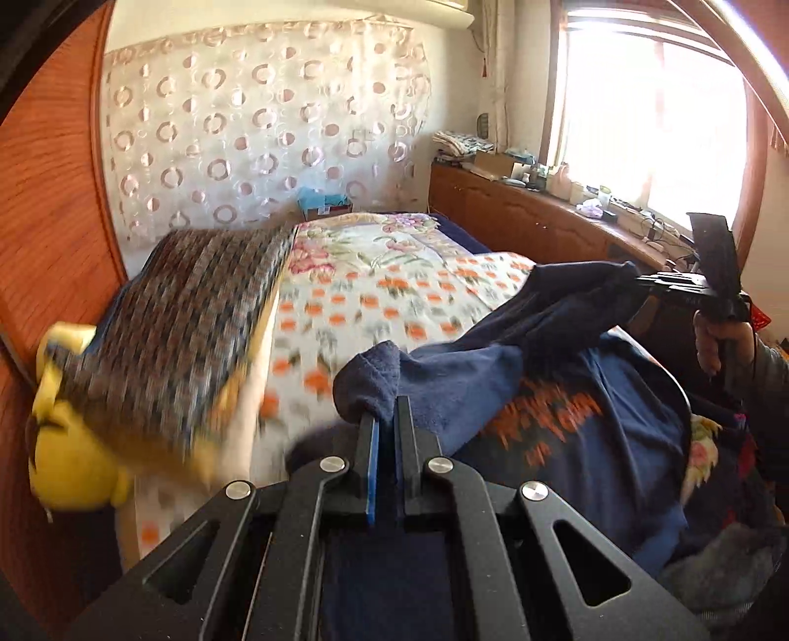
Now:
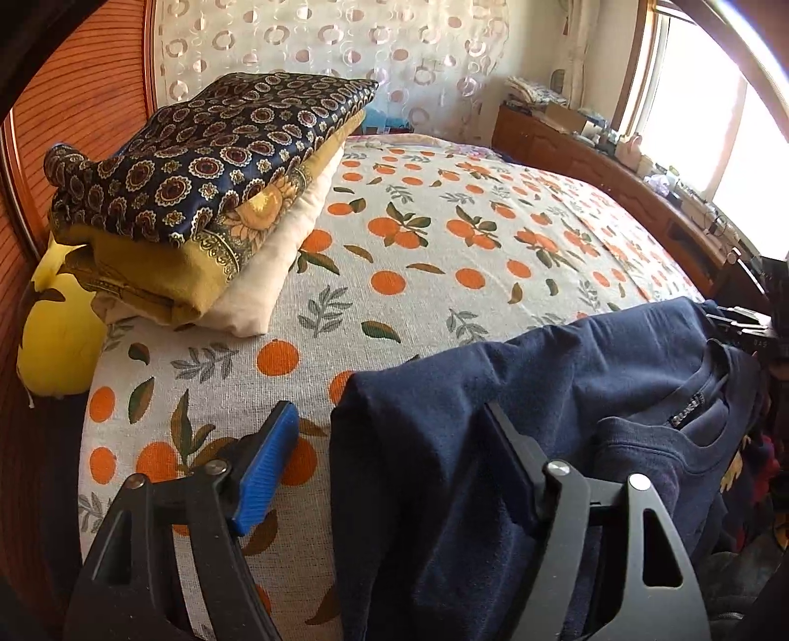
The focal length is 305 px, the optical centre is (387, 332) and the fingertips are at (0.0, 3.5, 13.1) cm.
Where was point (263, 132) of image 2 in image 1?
[211, 343]
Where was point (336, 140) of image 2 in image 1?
[266, 311]
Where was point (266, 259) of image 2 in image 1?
[237, 433]
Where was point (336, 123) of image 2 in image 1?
[262, 303]
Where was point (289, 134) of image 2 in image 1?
[229, 338]
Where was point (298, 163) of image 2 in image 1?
[242, 355]
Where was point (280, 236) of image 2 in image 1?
[242, 412]
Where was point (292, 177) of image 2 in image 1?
[240, 364]
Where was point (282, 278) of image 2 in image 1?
[250, 445]
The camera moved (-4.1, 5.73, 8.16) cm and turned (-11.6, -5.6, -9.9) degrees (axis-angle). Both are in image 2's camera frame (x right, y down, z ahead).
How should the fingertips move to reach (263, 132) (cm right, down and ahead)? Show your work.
In image 1: (211, 343)
Lens distortion: too large to triangulate
Depth ≈ 13.6 cm
Right of the camera ≈ -7.1 cm
Down from the camera ≈ -11.4 cm
From the fingertips = (right, down, depth) − fingertips = (-7.1, -11.4, 13.6) − (0.0, 3.5, 13.1) = (-7.1, -14.9, 0.5) cm
Would the fingertips close on that exact spot? no
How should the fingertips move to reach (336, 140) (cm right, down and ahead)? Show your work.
In image 1: (266, 311)
Lens distortion: too large to triangulate
Depth ≈ 21.9 cm
Right of the camera ≈ -4.3 cm
Down from the camera ≈ -16.3 cm
From the fingertips = (right, down, depth) − fingertips = (-4.3, -16.3, 21.9) − (0.0, 3.5, 13.1) = (-4.3, -19.8, 8.8) cm
Would the fingertips close on that exact spot? no
